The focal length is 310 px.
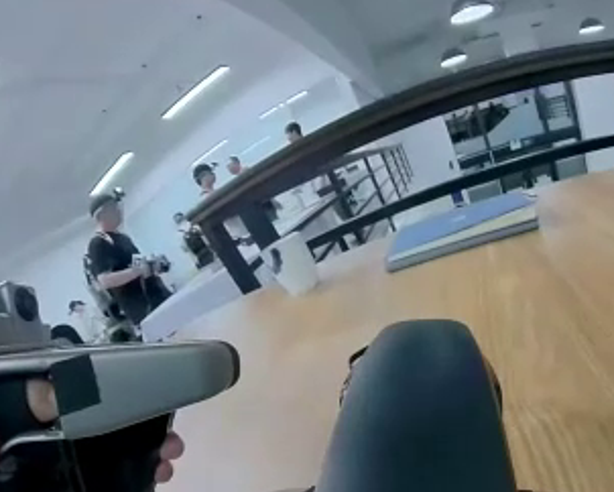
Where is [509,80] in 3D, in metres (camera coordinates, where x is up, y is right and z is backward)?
(0.388, 0.389, -0.566)

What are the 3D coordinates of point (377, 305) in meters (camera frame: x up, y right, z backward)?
(-0.068, 0.079, -0.353)

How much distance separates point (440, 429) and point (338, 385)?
191mm

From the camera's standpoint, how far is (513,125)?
17.022ft

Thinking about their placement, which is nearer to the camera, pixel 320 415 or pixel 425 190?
pixel 320 415

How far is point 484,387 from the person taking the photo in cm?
8.2

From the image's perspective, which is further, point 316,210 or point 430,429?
point 316,210

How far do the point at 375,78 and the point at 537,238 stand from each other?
6.014m

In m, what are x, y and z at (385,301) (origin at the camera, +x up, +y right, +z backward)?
(-0.063, 0.089, -0.351)

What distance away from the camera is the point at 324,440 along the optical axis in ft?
0.654

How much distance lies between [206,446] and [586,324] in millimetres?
366

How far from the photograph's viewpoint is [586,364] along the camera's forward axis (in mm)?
120

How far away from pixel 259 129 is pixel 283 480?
212.37 inches

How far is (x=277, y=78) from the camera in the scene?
192.26 inches

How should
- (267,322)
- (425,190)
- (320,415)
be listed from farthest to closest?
(425,190)
(267,322)
(320,415)

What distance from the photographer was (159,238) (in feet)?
19.664

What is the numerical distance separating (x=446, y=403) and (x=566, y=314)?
0.170m

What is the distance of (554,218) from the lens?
0.327 metres

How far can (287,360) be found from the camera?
352mm

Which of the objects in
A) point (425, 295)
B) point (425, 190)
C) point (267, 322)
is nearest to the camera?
point (425, 295)

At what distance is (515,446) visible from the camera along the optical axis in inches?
4.21

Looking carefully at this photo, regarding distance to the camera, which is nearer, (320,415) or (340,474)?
(340,474)

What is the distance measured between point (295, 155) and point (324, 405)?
64.3cm
